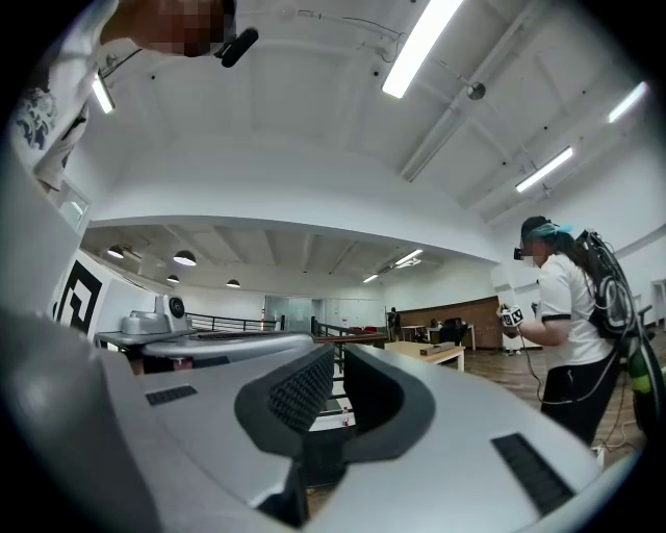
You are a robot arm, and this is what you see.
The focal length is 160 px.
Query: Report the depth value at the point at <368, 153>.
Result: Somewhere near 222.4 cm.
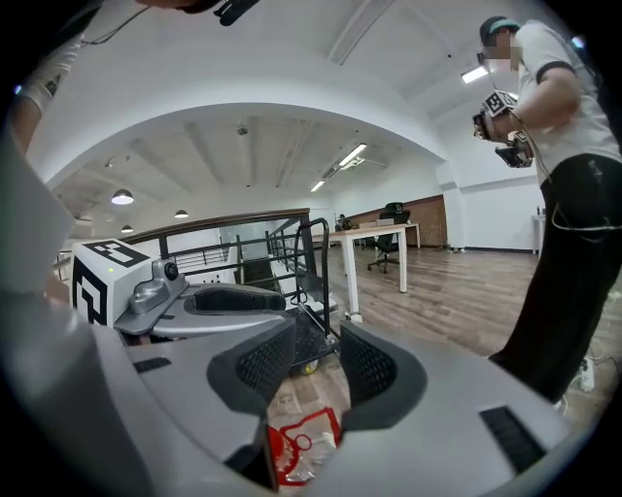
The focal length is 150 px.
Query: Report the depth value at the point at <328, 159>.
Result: Somewhere near 469.8 cm.
